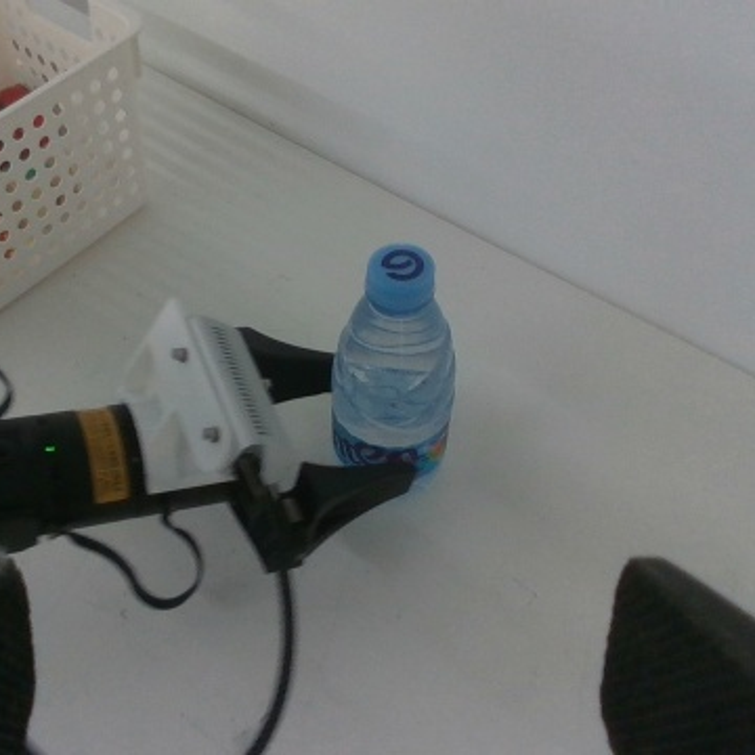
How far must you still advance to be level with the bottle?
roughly 32.6 cm
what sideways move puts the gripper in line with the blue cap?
5.4 cm right
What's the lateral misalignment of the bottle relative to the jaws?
5.4 cm right
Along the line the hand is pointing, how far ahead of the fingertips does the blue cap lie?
roughly 32.4 cm
